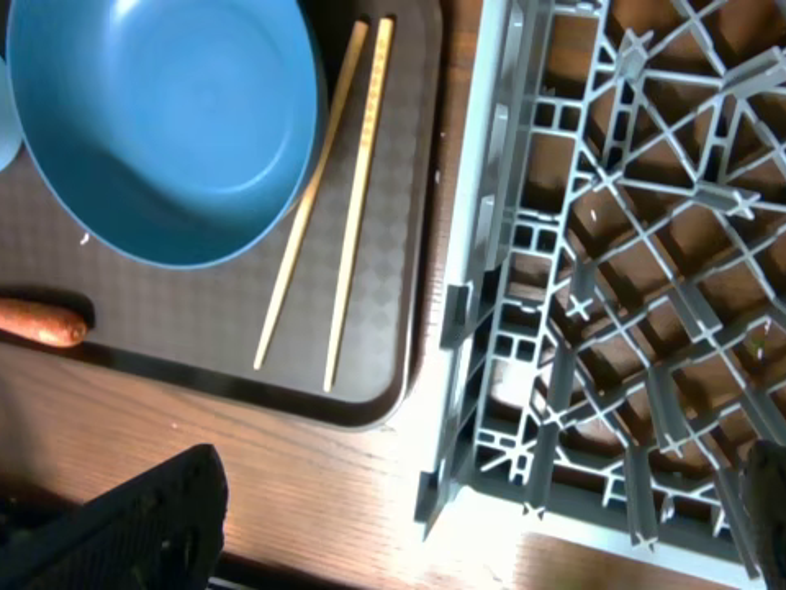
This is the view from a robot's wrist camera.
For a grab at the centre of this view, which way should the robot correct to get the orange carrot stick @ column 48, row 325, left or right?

left

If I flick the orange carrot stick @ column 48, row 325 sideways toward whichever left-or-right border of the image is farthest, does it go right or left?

right

